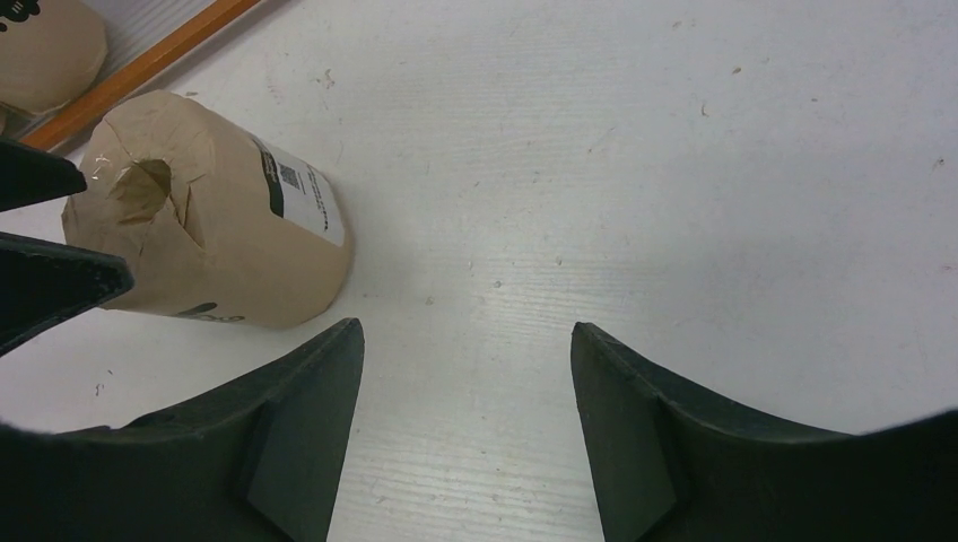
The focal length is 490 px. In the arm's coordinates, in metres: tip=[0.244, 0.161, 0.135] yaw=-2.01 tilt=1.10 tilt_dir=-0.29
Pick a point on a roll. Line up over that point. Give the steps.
Roll: pixel (214, 209)
Where the gripper would land: (539, 349)
Gap right in the image ≈ -0.124 m
Gap up in the image ≈ 0.058 m
Image right, in the arm's axes = (cos(yaw), sin(yaw)) = (cos(-2.01), sin(-2.01)) = (-0.425, -0.905)
Image up, in the arm's axes = (-sin(yaw), cos(yaw)) = (0.905, -0.425)
Move = gap right × image right + gap up × image up = -0.124 × (-0.425, -0.905) + 0.058 × (0.905, -0.425) = (0.105, 0.088) m
New position = tip + move = (0.244, 0.161) + (0.105, 0.088) = (0.349, 0.249) m
Length of the move = √(0.105² + 0.088²) = 0.137 m
Lined up before moving (within 0.02 m)? 0.137 ≥ 0.02, so no
